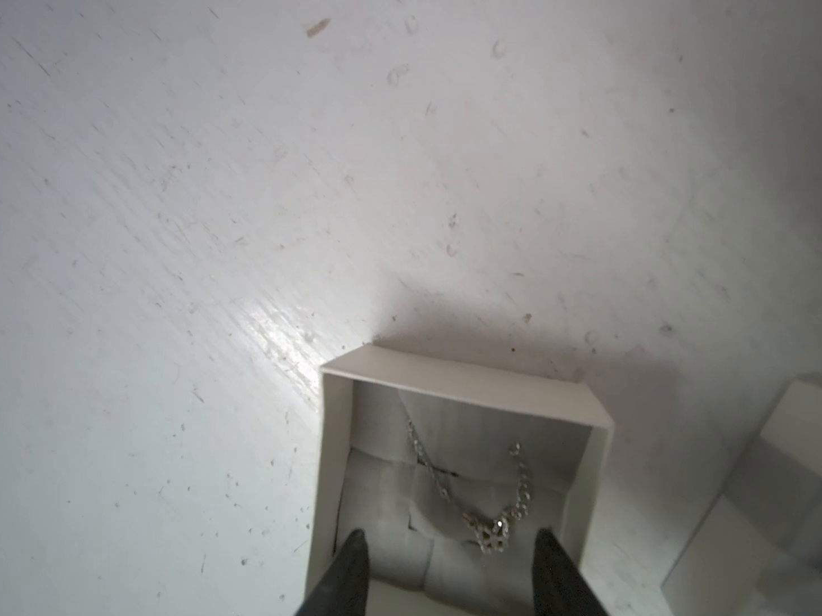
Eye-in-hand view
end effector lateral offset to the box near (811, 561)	8.7 centimetres right
